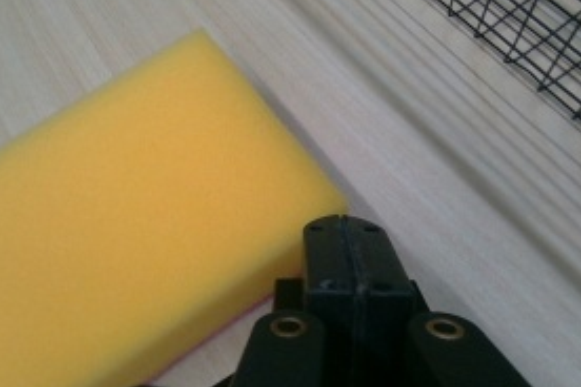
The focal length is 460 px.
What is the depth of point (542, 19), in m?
0.150
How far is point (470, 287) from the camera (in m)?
0.124
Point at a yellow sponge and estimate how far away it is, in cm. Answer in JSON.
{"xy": [78, 255], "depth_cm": 11.4}
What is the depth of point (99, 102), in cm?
13.0
